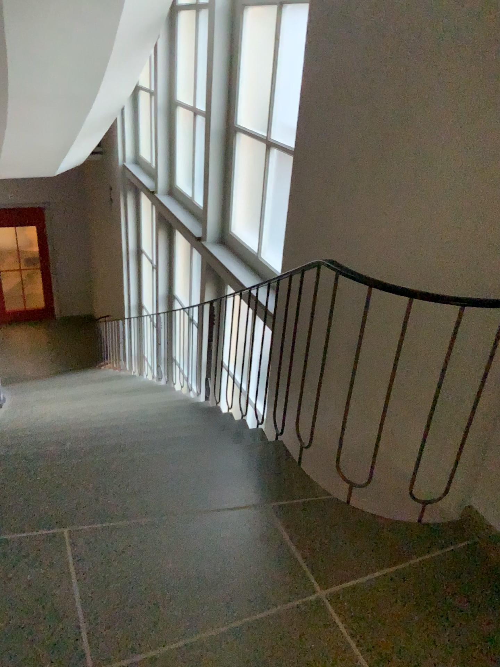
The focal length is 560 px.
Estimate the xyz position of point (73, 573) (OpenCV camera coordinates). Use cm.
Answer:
(-57, 79, 179)

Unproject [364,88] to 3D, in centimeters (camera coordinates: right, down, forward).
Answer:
(50, -104, 243)

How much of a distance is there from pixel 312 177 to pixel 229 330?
130cm

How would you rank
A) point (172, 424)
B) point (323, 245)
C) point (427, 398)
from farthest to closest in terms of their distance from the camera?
point (172, 424) > point (323, 245) > point (427, 398)

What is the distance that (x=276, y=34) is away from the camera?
3949mm

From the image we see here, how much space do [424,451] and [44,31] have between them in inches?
151

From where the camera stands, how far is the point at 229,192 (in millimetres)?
4719

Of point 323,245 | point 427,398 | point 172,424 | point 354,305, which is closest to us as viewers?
point 427,398

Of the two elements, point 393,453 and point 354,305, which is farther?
point 354,305

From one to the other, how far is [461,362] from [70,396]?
3.40 m

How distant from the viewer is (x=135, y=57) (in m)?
4.58

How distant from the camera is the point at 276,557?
190cm

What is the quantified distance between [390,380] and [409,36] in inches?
54.6

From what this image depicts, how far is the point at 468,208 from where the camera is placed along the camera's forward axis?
194 centimetres

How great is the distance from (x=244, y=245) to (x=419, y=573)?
3291mm

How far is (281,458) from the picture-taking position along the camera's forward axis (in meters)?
2.42

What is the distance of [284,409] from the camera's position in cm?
276

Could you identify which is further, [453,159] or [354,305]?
[354,305]

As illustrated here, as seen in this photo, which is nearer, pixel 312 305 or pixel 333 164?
pixel 312 305

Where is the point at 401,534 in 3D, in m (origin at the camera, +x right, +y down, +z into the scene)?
(0.56, 0.76, 2.05)

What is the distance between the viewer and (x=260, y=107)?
4.38 m

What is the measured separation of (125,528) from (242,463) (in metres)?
0.57

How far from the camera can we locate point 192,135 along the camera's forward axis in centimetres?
479
